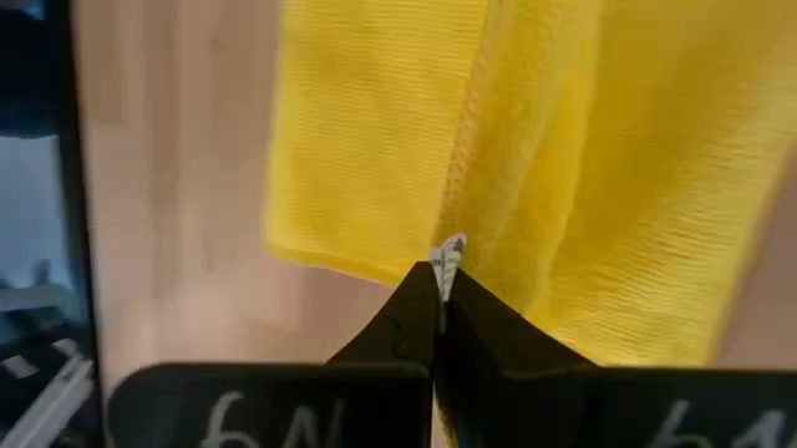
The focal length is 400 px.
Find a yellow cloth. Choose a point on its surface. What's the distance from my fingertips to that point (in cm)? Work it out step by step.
Where the fingertips would meet: at (434, 291), depth ≈ 10.9 cm
Yellow cloth: at (615, 122), depth ≈ 12.7 cm
Forward = object depth - fingertip depth = 12.7 - 10.9 = 1.8 cm
Right of the fingertips ≈ 6.0 cm
Down from the fingertips ≈ -5.1 cm
Total distance = √(forward² + right² + down²) = √(1.8² + 6.0² + (-5.1)²) = 8.1 cm
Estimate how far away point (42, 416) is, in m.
0.300
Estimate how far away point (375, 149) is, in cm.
16.2
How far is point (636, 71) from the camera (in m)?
0.122
